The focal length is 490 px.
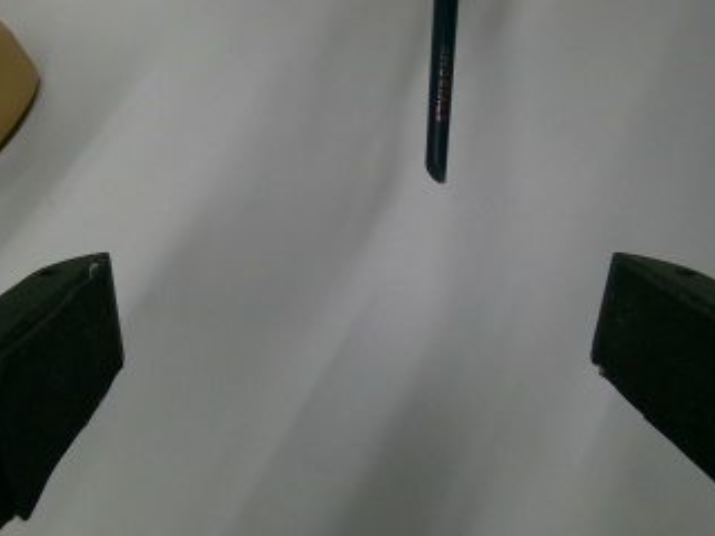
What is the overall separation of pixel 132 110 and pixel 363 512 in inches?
6.54

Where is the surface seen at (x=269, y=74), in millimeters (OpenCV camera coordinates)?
(-35, -76, 188)

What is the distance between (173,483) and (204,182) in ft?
0.331

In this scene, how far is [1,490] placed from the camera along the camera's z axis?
0.058 m

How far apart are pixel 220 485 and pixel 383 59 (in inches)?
6.32

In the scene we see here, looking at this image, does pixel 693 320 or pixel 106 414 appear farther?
pixel 106 414

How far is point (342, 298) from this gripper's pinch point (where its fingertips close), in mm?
47

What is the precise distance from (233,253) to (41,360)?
10.0 cm

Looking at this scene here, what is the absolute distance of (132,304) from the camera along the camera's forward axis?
15.9 cm

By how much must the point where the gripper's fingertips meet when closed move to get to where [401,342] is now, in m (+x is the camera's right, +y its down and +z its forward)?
(0.011, 0.021, 0.040)

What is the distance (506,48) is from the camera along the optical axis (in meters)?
0.187

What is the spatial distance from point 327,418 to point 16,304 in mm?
96

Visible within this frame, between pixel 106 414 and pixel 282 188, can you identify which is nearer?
pixel 106 414

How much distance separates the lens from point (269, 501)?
5.44 inches

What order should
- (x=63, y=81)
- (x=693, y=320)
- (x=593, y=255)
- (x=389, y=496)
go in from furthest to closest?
(x=63, y=81) → (x=593, y=255) → (x=389, y=496) → (x=693, y=320)

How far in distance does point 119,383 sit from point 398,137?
0.127 meters

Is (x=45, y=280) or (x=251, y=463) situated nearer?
(x=45, y=280)

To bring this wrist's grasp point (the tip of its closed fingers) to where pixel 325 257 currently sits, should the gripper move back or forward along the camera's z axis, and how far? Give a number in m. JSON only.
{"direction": "forward", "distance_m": 0.050}

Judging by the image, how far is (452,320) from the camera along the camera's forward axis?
15.4 cm

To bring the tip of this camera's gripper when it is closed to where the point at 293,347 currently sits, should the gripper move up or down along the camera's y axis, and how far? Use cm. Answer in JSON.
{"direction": "down", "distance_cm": 2.3}

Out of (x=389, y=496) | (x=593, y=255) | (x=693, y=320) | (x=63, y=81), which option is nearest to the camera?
(x=693, y=320)

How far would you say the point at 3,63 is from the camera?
0.168 metres

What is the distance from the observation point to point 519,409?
14.5 centimetres

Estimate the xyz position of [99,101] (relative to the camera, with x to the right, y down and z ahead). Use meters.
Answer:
(-0.104, -0.067, 0.187)

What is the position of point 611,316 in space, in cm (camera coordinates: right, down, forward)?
(4.7, 0.9, 9.3)

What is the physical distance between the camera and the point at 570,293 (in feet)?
0.511

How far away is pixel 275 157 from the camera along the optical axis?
0.575 ft
